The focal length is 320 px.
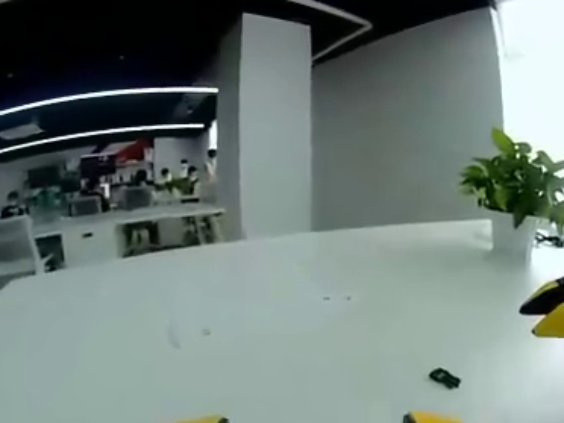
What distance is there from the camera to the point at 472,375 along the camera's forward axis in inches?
10.17

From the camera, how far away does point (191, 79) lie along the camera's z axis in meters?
4.219

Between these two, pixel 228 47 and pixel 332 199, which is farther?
pixel 332 199

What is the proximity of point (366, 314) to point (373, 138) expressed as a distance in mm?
2691

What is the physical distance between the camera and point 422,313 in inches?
16.73

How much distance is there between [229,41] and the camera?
271.7 cm

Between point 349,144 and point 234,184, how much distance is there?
3.975 feet

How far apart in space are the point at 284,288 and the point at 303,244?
36.3 cm

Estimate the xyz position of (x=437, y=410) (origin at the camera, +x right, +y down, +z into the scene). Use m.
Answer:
(0.135, 0.168, 0.216)

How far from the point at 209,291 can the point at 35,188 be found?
537.2 cm

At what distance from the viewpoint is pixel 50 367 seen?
284 mm

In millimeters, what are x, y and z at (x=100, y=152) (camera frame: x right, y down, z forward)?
(-2973, -1092, 4661)

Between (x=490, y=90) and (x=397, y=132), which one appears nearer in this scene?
(x=490, y=90)

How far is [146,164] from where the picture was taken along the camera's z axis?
4.942 meters

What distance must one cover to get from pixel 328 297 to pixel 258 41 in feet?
8.853

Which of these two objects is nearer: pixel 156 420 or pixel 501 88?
pixel 156 420

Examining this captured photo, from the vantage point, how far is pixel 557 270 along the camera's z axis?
0.594 meters

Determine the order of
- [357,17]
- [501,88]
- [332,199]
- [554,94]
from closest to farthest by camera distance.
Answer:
1. [554,94]
2. [501,88]
3. [357,17]
4. [332,199]

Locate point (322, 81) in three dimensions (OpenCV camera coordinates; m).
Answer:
(0.422, -1.486, 3.403)

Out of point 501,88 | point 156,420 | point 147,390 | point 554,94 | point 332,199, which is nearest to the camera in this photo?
point 156,420

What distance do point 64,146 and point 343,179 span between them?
15.233 feet

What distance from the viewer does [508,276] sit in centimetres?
56.9

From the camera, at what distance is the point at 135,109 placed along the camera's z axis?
481.7cm
